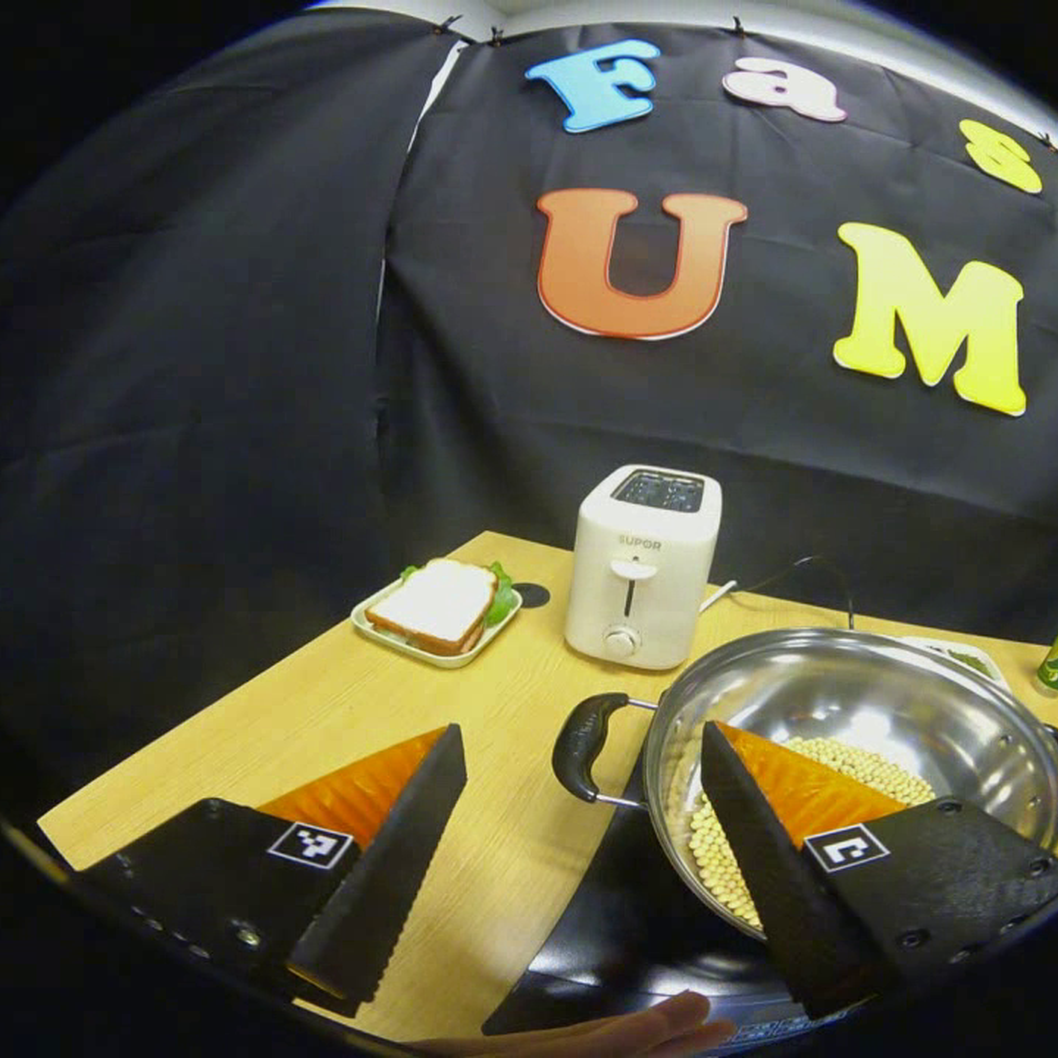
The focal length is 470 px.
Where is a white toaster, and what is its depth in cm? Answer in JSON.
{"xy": [650, 509], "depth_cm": 39.5}
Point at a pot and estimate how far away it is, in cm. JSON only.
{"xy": [845, 685], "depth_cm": 28.1}
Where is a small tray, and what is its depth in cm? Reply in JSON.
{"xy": [375, 634], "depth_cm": 39.0}
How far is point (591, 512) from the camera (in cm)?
38.8
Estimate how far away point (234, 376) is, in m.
0.463
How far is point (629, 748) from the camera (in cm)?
30.9
